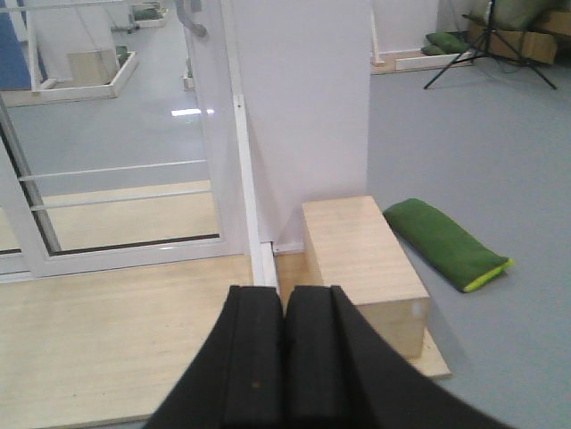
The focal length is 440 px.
does the spot at pixel (172, 332) exceed 2 meters in distance from the camera
Return JSON.
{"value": false}
What's the range from the camera to the spot at pixel (492, 296) in metres? Return JSON.
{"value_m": 1.55}
As seen in the photo, which lies farther from the camera: the spot at pixel (475, 241) or the spot at pixel (407, 302)? Return JSON.
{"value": "spot at pixel (475, 241)"}
The spot at pixel (86, 315) — depth in metres? Return JSON.
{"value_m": 1.46}
Distance of the spot at pixel (353, 198) from the lens in metres? Return JSON.
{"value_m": 1.57}
Depth to the spot at pixel (423, 214), please. I need it in metres. Return JSON.
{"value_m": 1.87}
